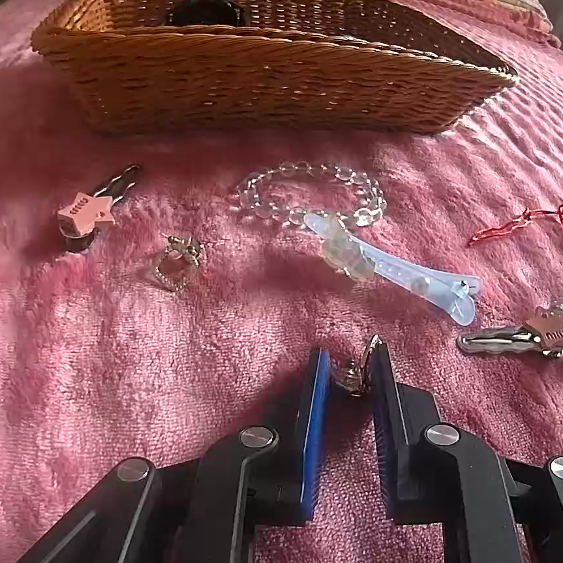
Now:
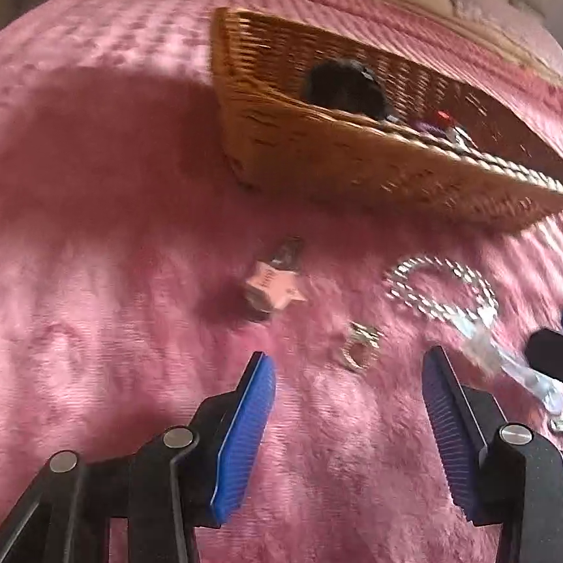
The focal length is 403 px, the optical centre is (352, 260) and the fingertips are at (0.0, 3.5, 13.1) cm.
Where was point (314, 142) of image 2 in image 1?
[123, 65]
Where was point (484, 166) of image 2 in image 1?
[329, 45]
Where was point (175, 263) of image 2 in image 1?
[14, 213]
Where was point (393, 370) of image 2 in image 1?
[218, 285]
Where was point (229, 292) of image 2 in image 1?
[53, 229]
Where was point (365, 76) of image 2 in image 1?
[220, 1]
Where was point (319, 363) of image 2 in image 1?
[129, 284]
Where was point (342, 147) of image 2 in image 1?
[152, 61]
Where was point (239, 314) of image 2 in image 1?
[60, 248]
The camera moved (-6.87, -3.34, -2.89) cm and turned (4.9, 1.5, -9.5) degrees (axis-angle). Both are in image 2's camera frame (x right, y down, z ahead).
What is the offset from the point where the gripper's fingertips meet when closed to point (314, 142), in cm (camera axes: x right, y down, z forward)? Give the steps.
In image 1: (123, 65)
Lens distortion: too large to triangulate
Depth by eye ≈ 16.8 cm
Right of the camera ≈ -1.6 cm
Down from the camera ≈ -5.1 cm
From the fingertips = (right, down, depth) - fingertips = (-1.6, -5.1, 16.8) - (0.0, 3.5, 13.1) = (-1.6, -8.6, 3.7) cm
Is that point where the fingertips would close? no
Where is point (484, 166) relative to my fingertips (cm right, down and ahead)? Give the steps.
In image 1: (329, 45)
Lens distortion: large, but it mostly cancels out here
With the camera's turn undone = (329, 45) rotated by (-4.9, -1.5, 9.5) degrees = (351, 86)
Shift in x = 351 - 484 = -133 px
Pixels from centre = 351 - 352 = -1 px
Depth = (focal length * move right - pixels from centre * move ahead) / shift = (403 * (-6.87) - (-1) * (-2.89)) / (-133) = (-2768.61 - 2.89) / (-133) = -2771.5 / (-133) = 20.8 cm
Right of the camera ≈ 7.2 cm
Down from the camera ≈ -5.1 cm
From the fingertips = (right, down, depth) - fingertips = (7.2, -5.1, 20.8) - (0.0, 3.5, 13.1) = (7.2, -8.6, 7.7) cm
Is that point where the fingertips would close? no
